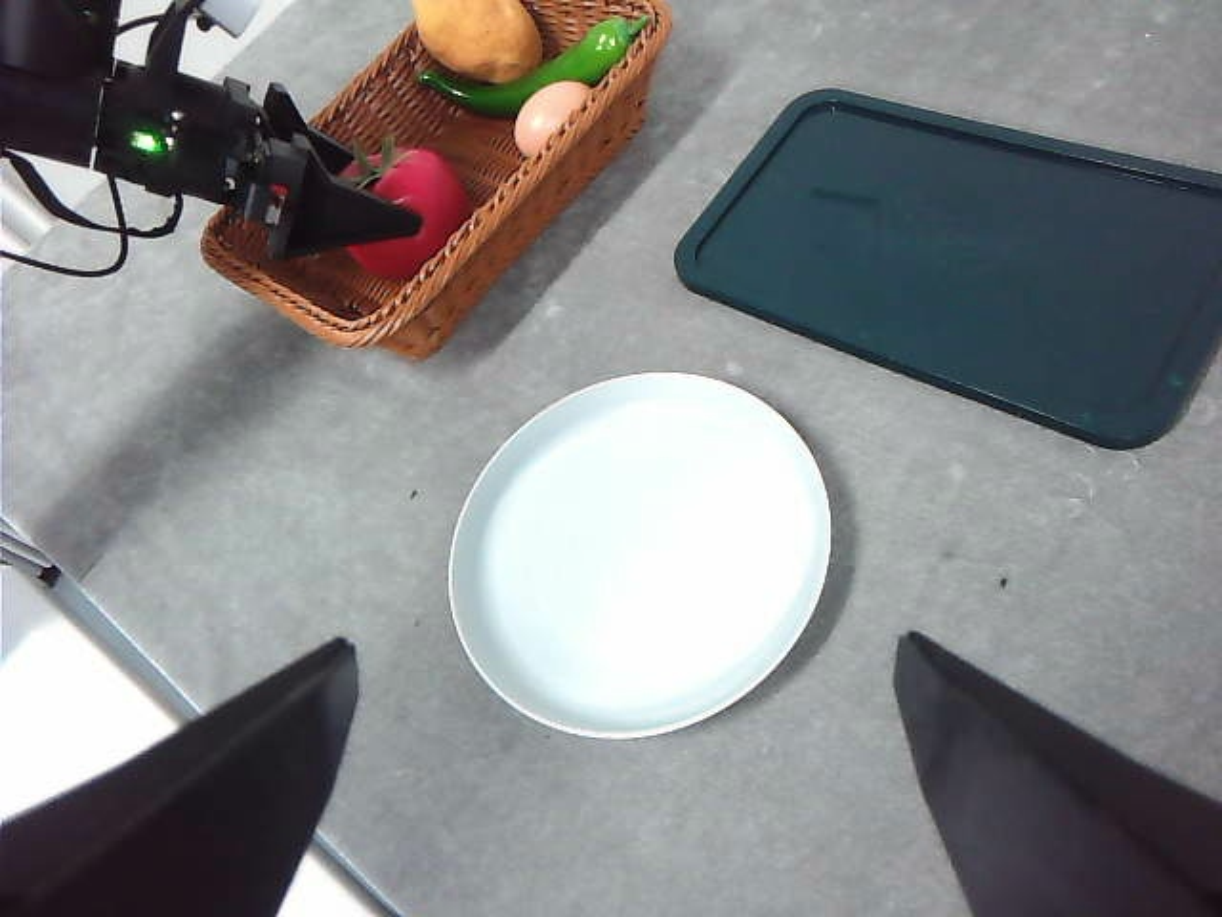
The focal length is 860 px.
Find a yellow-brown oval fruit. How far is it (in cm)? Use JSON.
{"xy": [480, 29], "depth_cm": 55.6}
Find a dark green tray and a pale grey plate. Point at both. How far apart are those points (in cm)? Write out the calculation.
Dark green tray: pixel (955, 258), depth ≈ 44.8 cm
Pale grey plate: pixel (640, 554), depth ≈ 41.3 cm
Gap across the image ≈ 22.2 cm
Depth gap = 44.8 − 41.3 = 3.5 cm
Straight-line distance = √(gap across the image² + depth gap²) = √(22.2² + 3.5²) = 22.5 cm
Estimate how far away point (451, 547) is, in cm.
42.7
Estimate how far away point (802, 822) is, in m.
0.339
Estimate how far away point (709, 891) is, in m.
0.336
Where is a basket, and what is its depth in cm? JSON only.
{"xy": [480, 251], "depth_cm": 50.0}
